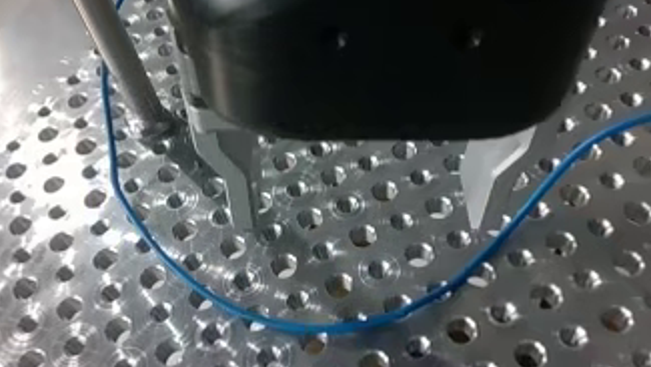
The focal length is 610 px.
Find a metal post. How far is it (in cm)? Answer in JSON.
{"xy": [139, 87], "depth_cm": 22.7}
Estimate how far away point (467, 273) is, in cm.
19.3
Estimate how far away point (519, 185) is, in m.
0.210
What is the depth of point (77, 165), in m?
0.241
